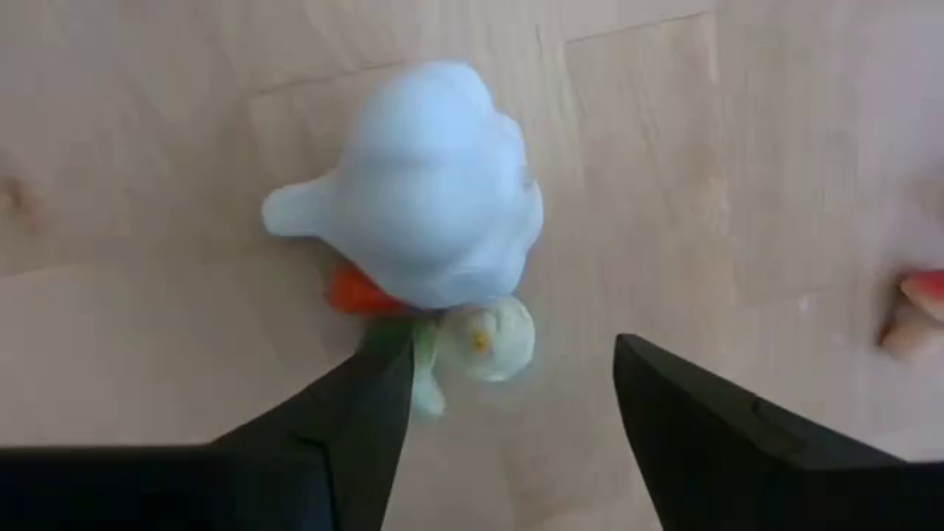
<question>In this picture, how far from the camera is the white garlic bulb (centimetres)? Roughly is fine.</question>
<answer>9 centimetres</answer>
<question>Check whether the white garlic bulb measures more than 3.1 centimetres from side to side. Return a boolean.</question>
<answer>True</answer>
